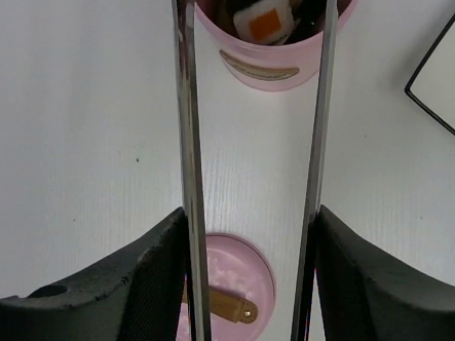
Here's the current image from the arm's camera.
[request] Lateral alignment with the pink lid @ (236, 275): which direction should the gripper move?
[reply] Left.
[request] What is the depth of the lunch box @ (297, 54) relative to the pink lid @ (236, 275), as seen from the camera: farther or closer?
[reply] Closer.
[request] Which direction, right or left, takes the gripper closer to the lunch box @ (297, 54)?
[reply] Right.
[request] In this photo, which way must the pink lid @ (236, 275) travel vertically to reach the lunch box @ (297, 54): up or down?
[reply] Up.
